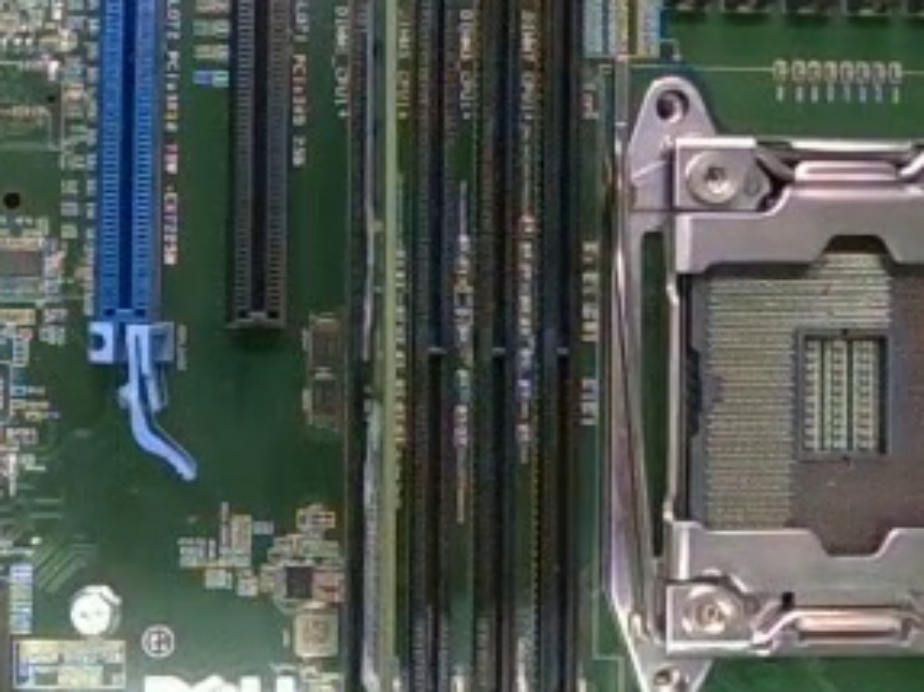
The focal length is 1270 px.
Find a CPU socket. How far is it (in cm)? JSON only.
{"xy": [848, 432], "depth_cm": 20.8}
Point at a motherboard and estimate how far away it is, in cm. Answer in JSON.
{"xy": [532, 149], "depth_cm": 20.8}
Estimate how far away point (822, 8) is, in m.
0.209
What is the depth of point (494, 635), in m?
0.205
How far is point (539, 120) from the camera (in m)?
0.208
